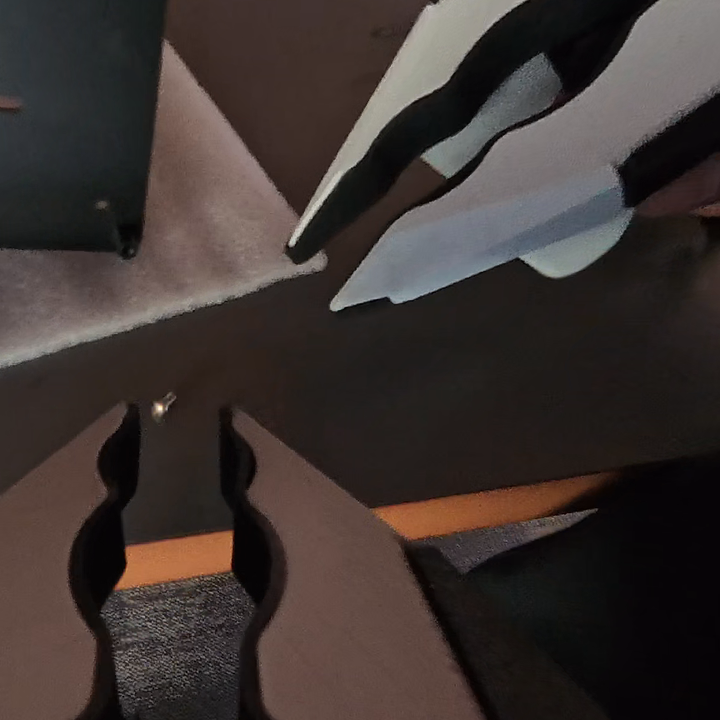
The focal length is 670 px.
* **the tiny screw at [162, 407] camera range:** 16.6 cm.
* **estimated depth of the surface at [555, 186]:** 15.9 cm.
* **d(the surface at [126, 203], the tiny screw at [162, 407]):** 5.8 cm.
